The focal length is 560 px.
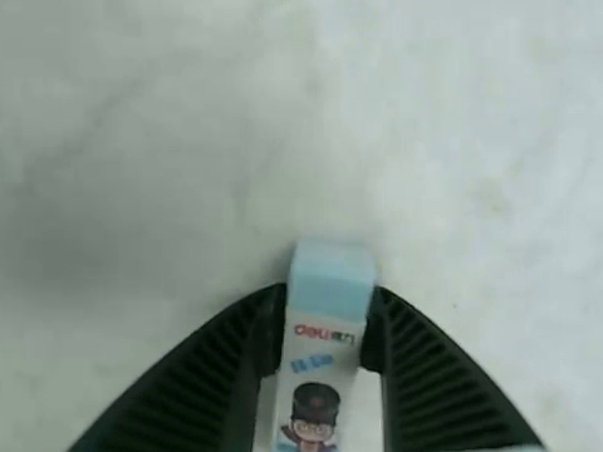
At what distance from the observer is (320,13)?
0.12 m

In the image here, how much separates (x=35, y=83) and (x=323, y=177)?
0.216 ft

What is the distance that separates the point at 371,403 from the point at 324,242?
0.05m

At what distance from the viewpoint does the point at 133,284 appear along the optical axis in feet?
0.48

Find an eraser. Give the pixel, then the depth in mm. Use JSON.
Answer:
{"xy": [318, 376], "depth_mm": 130}

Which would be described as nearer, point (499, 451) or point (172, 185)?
point (499, 451)

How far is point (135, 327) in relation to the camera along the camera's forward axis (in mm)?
150

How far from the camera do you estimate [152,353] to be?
152mm

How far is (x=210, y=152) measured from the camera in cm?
13.1

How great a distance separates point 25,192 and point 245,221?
5.1 cm

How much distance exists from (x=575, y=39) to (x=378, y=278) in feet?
0.23

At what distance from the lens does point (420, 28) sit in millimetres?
119

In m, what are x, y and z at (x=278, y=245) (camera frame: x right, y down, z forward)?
(-0.006, 0.005, 0.140)

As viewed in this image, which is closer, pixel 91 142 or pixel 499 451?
pixel 499 451

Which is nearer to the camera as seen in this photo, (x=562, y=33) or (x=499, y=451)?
(x=499, y=451)

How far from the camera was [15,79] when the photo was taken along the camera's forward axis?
126 millimetres

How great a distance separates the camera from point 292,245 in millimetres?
140

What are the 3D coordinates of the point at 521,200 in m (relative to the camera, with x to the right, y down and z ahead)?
(0.053, -0.006, 0.134)
